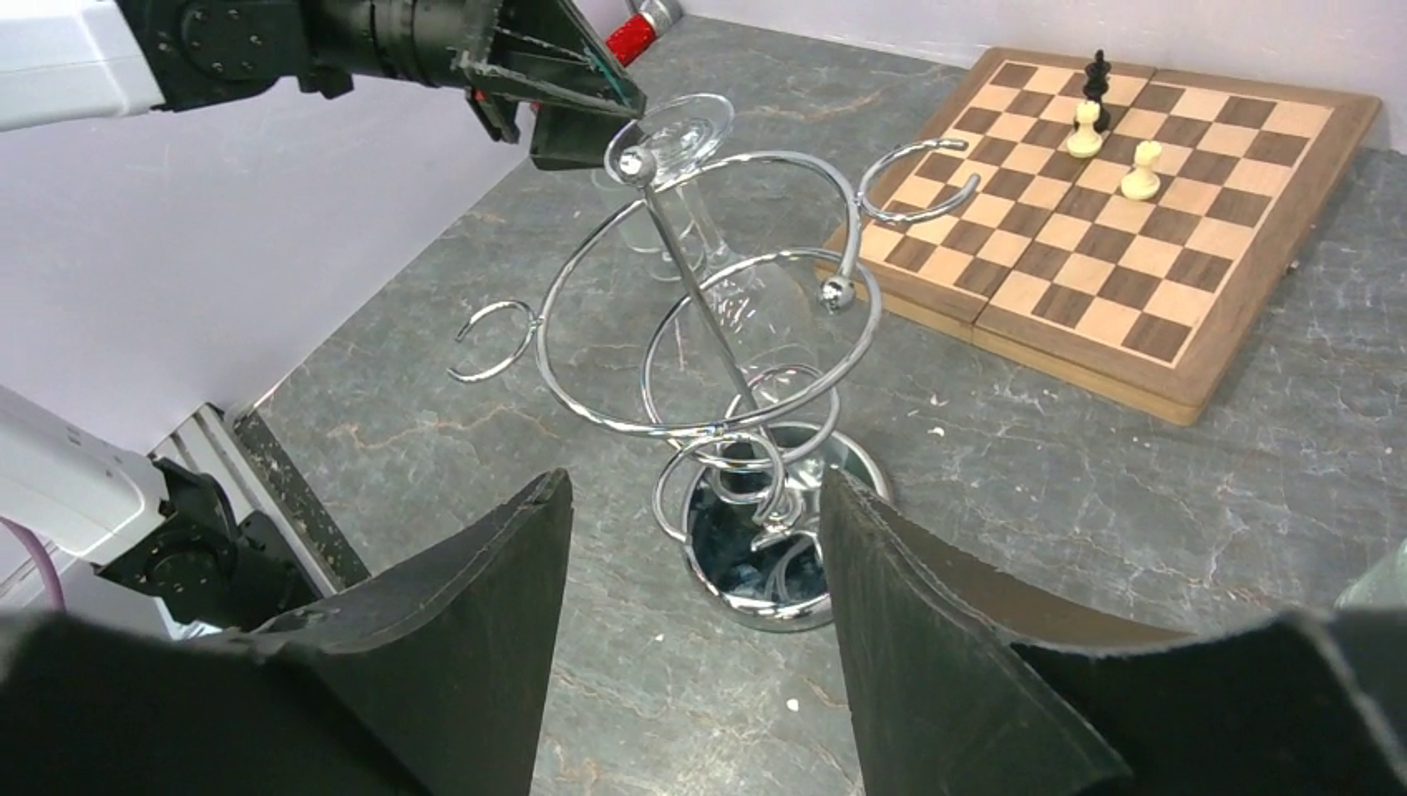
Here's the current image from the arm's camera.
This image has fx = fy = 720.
The chessboard is approximately 0.288 m in width.
The chessboard lies at roughly 0.481 m from the camera.
